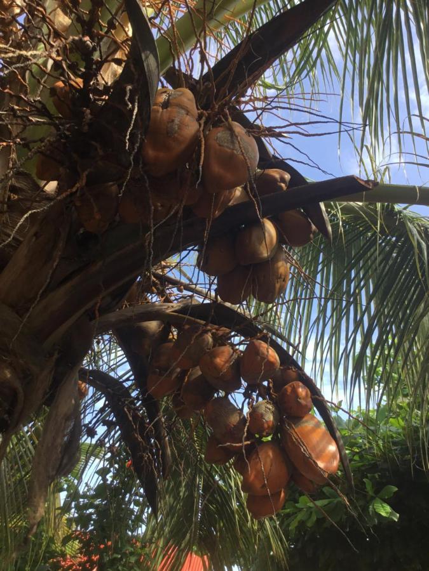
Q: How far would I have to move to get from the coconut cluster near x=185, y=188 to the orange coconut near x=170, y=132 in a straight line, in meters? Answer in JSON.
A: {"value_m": 0.140}
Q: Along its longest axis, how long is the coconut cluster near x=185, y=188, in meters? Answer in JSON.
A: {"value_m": 0.696}
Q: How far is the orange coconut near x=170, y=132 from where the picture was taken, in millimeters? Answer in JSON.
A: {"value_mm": 1947}
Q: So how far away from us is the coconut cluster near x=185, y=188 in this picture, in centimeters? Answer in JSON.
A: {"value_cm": 200.9}
